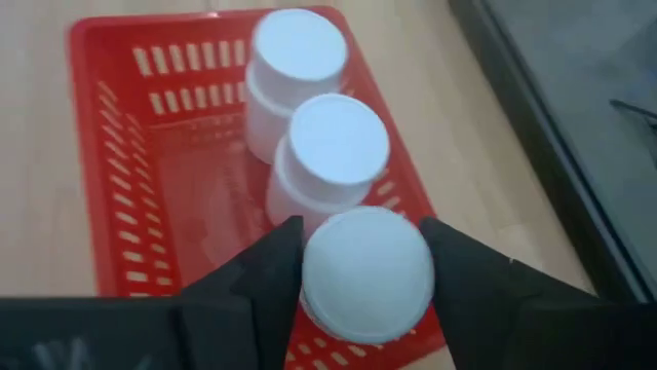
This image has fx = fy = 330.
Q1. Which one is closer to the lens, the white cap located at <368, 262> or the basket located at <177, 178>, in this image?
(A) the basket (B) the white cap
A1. B

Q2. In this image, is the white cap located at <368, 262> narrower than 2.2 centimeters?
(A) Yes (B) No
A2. B

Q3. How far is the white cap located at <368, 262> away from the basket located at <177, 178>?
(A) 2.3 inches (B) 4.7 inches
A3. B

